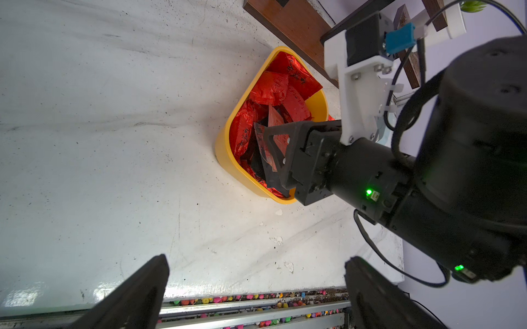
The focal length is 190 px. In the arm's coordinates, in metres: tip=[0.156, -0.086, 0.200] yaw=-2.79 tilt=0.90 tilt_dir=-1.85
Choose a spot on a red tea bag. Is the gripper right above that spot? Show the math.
Red tea bag: pixel (269, 89)
Going straight down, the gripper lands at: (173, 229)
Gap right in the picture ~ 0.115 m
Gap up in the picture ~ 0.202 m
Picture right, in the arm's axes = (cos(yaw), sin(yaw)) = (cos(-2.79), sin(-2.79)) = (-0.939, -0.344)
Picture up, in the arm's axes = (-sin(yaw), cos(yaw)) = (0.344, -0.939)
Move = gap right * picture right + gap up * picture up = 0.115 * (-0.939, -0.344) + 0.202 * (0.344, -0.939) = (-0.038, -0.229) m
New position = tip + move = (0.156, -0.086) + (-0.038, -0.229) = (0.118, -0.315) m
Length of the move = sqrt((-0.038)**2 + (-0.229)**2) = 0.232 m
Lined up (within 0.02 m)? 0.232 >= 0.02, so no
